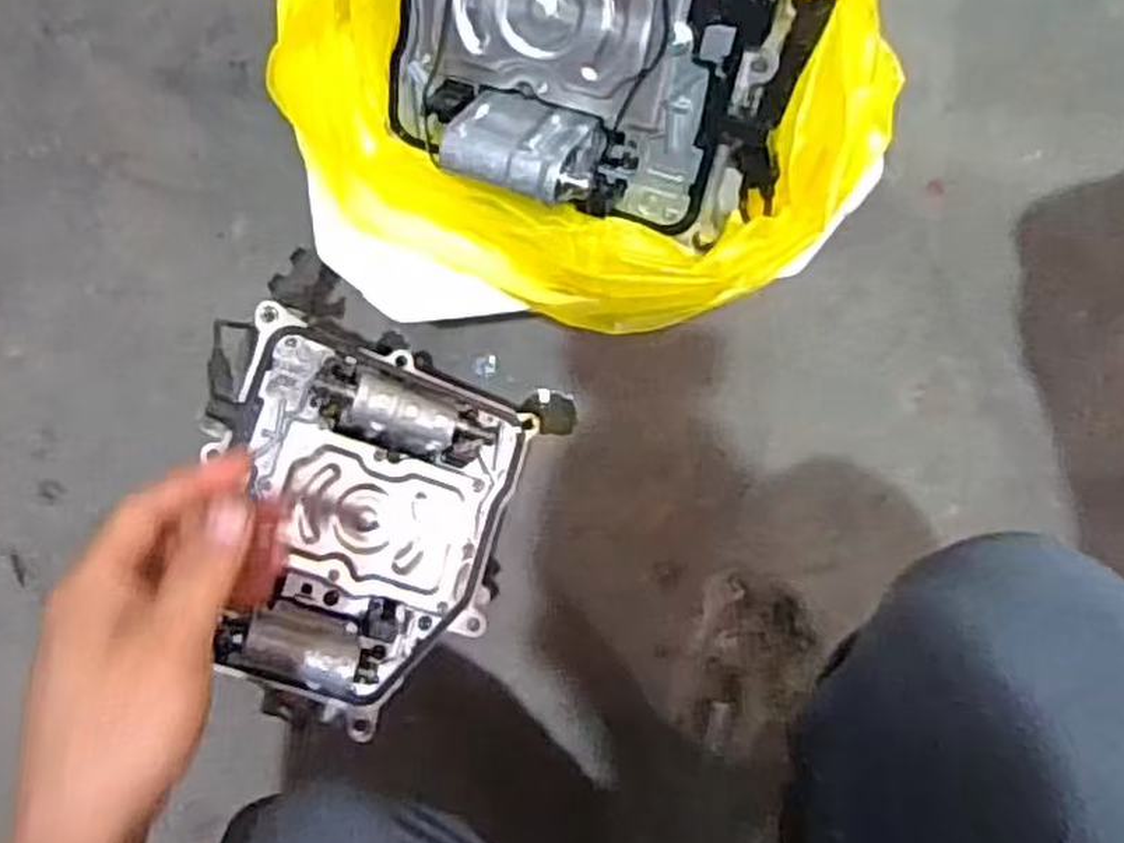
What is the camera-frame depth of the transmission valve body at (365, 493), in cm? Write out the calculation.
Edge pixels: (404, 347), (282, 716)
True span parallel to the image plane ≈ 24.3 cm
Span in pixels = √((404 - 282)² + (716 - 347)²) = 389 px
Focal length ≈ 930 px
Depth = focal length × true span / span in pixels = 930 × 24.3 / 389 = 58.1 cm
